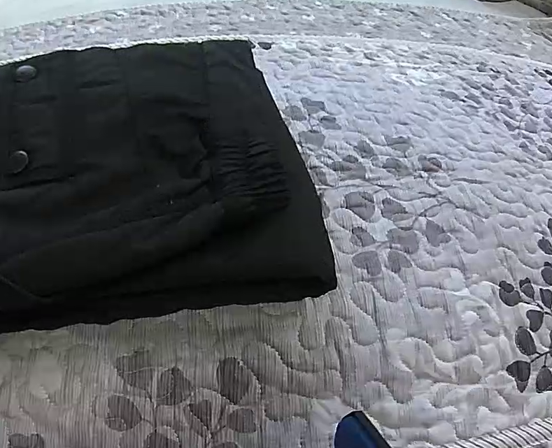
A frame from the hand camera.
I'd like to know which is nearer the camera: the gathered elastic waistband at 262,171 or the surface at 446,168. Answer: gathered elastic waistband at 262,171
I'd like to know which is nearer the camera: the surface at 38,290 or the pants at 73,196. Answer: surface at 38,290
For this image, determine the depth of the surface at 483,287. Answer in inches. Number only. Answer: 11.2
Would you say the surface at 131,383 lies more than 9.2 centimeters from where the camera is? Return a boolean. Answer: True
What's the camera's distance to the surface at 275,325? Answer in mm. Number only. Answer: 251
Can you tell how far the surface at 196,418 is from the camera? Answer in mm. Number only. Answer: 213
